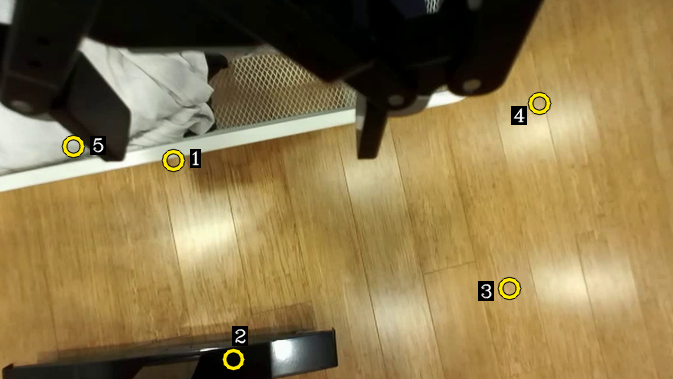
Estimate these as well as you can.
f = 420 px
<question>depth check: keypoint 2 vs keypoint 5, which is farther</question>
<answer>Keypoint 2</answer>
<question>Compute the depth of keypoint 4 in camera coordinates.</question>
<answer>44.2in</answer>
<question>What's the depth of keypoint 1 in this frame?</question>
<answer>37.1in</answer>
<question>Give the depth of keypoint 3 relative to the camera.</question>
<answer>42.0in</answer>
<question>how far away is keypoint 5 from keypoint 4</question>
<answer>43.2in</answer>
